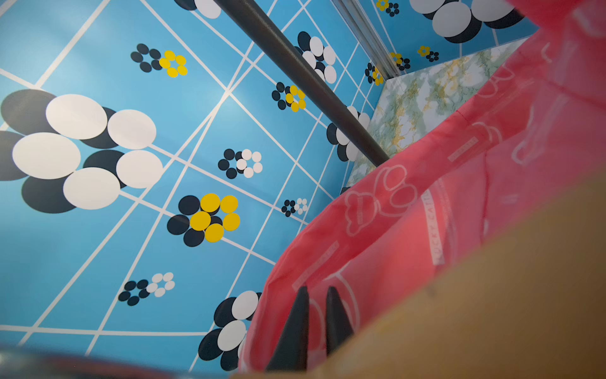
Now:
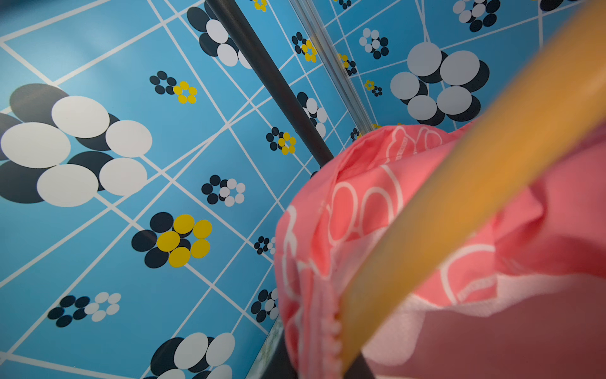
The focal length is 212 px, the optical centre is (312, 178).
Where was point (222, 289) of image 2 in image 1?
[260, 253]
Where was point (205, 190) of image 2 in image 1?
[222, 166]
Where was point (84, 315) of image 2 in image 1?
[148, 294]
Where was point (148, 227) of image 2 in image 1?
[178, 212]
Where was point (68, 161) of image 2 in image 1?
[83, 165]
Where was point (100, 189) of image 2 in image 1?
[122, 185]
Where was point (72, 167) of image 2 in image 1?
[89, 170]
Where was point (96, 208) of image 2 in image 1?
[125, 205]
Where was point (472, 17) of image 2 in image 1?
out of view
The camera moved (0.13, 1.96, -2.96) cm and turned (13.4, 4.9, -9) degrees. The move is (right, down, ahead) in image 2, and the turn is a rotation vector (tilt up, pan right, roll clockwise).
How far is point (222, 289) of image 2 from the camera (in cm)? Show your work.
Same point in image 1: (260, 253)
Lens distortion: small, but non-square pixels can throw off triangulation
Depth by eye: about 44.8 cm
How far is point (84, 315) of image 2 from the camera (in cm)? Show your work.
Same point in image 1: (148, 294)
Lens distortion: small, but non-square pixels can throw off triangulation
Depth by eye: about 31.5 cm
